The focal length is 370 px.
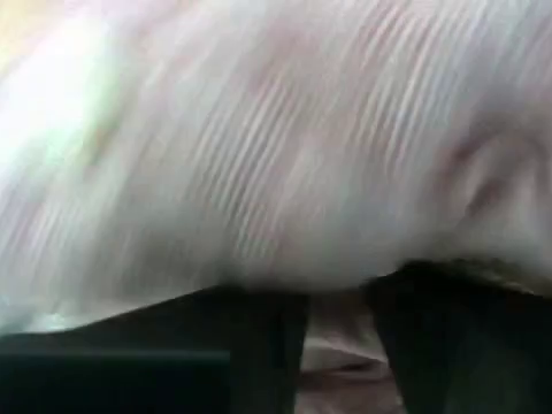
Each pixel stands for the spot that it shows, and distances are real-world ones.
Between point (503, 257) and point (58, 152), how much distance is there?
9.4 cm

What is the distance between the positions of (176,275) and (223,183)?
0.023 meters

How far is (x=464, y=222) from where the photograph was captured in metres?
0.072

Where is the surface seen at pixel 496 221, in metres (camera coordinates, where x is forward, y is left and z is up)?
(0.071, -0.044, -0.003)

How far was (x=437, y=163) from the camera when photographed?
2.80 inches

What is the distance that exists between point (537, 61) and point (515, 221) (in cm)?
3.1

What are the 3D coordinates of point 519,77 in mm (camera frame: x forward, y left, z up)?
(68, -47, 25)

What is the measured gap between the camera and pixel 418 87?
7.0 cm

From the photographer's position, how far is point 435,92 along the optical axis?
69 mm

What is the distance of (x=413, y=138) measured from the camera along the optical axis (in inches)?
2.79

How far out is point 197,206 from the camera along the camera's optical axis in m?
0.077

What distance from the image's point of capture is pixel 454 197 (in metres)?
0.072

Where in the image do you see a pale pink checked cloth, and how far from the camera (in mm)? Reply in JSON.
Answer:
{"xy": [315, 150], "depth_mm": 74}

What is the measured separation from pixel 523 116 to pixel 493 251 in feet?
0.088

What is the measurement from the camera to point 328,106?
0.073 meters
